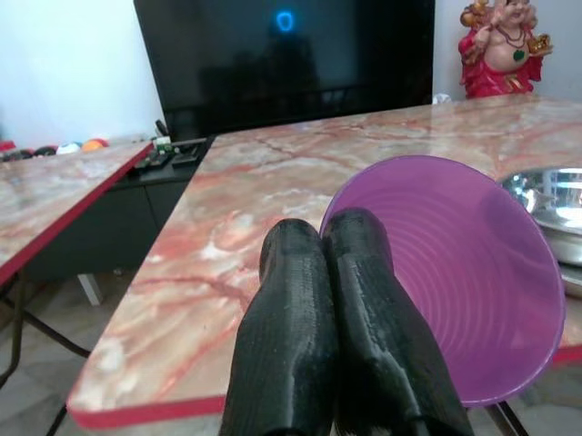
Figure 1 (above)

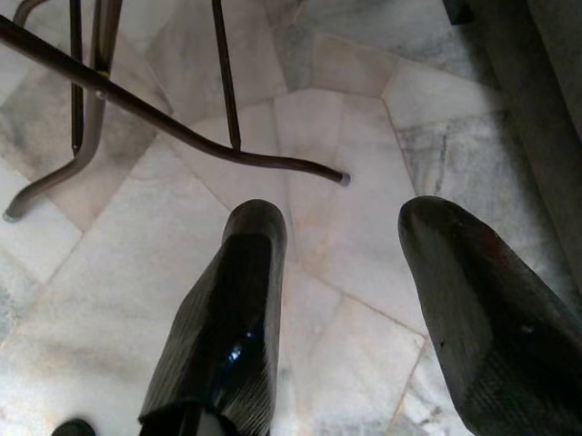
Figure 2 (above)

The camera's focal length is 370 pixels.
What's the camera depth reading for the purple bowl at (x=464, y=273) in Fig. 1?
5.7 inches.
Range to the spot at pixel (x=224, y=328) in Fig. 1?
12.1 inches from the camera.
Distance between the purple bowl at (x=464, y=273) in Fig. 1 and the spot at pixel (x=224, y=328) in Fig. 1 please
About 8.6 inches.
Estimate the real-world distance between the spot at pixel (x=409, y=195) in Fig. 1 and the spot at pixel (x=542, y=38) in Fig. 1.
Close to 61.4 inches.
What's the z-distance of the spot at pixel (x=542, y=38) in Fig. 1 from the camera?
That's 50.9 inches.
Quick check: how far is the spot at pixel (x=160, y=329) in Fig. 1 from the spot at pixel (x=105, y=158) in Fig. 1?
29.2 inches or so.
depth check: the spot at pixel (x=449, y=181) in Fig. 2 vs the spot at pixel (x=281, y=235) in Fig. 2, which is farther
The spot at pixel (x=449, y=181) in Fig. 2, I'd say.
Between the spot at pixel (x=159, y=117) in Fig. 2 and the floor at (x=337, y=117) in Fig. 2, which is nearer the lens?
Pretty sure it's the spot at pixel (x=159, y=117) in Fig. 2.
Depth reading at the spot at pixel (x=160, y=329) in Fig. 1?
The spot at pixel (x=160, y=329) in Fig. 1 sits about 12.4 inches away.
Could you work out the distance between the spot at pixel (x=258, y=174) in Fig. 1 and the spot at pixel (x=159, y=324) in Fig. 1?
It's about 15.5 inches.
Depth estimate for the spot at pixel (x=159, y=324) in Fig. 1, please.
Its depth is about 12.7 inches.
